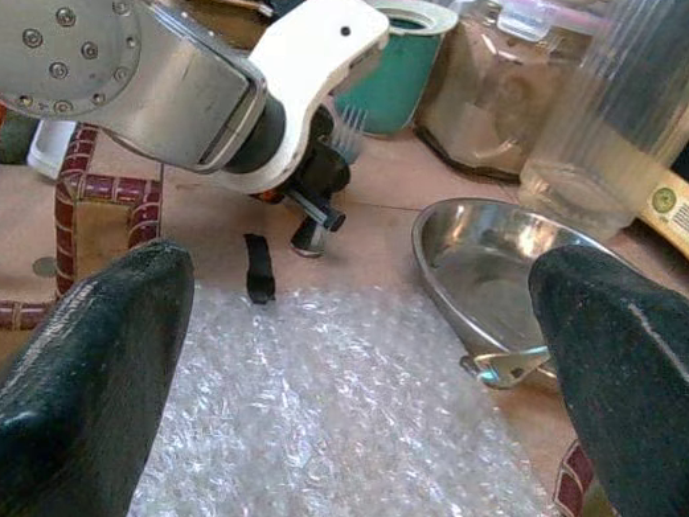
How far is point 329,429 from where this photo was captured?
19.4cm

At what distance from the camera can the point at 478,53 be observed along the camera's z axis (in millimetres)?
413

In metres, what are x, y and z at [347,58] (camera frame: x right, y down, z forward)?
(0.001, -0.099, 0.258)

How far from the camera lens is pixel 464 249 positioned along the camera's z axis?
340mm

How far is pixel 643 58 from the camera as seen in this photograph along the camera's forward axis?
0.35 m

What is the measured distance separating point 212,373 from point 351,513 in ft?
0.23

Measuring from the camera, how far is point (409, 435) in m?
0.20

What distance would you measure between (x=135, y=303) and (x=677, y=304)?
73 mm

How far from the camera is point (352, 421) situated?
200 millimetres

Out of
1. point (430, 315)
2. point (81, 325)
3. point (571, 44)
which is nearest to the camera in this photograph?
point (81, 325)

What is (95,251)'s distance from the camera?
12.72 inches

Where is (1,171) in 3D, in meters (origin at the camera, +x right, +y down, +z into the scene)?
(-0.307, -0.078, 0.456)

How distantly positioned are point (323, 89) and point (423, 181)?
0.19 metres

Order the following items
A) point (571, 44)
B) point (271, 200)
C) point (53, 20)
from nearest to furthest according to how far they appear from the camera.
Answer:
point (53, 20), point (271, 200), point (571, 44)

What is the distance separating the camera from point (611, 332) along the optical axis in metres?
0.08

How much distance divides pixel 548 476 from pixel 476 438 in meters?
0.04

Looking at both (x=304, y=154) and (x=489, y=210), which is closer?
(x=304, y=154)

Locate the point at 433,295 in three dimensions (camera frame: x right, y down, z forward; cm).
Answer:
(4.5, 1.9, 27.5)

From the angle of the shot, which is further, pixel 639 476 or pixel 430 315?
pixel 430 315

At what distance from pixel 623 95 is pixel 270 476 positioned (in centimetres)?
34.6

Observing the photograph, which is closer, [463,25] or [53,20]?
[53,20]

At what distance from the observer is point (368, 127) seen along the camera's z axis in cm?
46.6

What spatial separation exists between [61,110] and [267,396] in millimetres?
129
